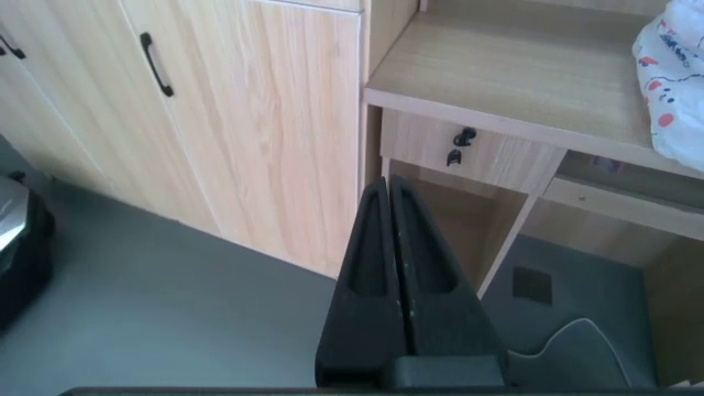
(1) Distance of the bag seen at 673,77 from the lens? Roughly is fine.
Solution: roughly 0.46 meters
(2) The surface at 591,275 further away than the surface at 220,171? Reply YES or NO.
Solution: YES
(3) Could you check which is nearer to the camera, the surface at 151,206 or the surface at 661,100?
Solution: the surface at 661,100
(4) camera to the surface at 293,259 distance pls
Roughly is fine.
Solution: roughly 0.94 meters
